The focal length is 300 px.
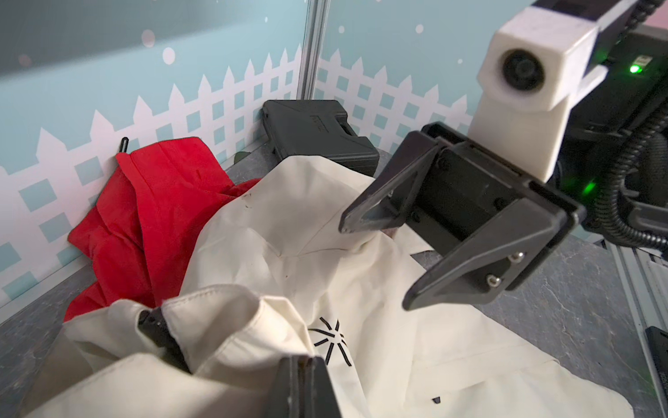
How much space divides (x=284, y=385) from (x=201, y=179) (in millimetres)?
398

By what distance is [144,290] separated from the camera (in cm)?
32.8

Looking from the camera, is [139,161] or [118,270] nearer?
[118,270]

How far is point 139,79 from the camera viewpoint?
1.223ft

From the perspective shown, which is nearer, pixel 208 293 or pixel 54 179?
pixel 208 293

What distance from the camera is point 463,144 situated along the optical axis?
0.199 m

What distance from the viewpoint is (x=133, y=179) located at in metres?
0.362

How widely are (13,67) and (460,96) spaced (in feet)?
2.286

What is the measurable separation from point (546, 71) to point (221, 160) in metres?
0.569

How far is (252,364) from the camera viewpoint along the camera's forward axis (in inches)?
3.43

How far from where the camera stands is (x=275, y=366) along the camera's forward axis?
0.292 ft

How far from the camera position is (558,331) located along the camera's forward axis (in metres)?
0.469

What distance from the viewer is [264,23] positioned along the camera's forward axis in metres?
0.555

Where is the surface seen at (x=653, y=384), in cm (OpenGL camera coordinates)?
(41.9, -21.8, -44.7)

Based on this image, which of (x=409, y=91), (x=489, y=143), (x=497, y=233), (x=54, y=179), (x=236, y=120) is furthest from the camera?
(x=409, y=91)

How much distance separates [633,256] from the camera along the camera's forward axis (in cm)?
64.4

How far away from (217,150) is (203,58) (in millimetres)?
168

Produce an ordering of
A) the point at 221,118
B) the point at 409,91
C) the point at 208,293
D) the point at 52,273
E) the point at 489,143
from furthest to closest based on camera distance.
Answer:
the point at 409,91, the point at 221,118, the point at 52,273, the point at 489,143, the point at 208,293

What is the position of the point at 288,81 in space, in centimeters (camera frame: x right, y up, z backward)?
(-11.3, 28.9, -71.7)

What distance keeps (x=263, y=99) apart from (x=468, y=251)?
1.965 ft

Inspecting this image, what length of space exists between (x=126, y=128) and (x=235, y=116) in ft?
0.766

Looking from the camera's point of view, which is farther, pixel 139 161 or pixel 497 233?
pixel 139 161

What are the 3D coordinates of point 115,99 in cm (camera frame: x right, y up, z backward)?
(-28.1, 13.1, -35.2)
